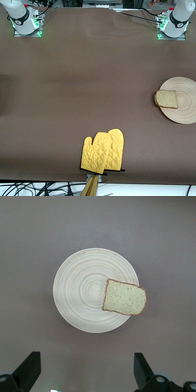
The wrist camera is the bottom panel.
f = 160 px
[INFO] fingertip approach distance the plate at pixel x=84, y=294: 41.9 cm.
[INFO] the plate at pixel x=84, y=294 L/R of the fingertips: Left.
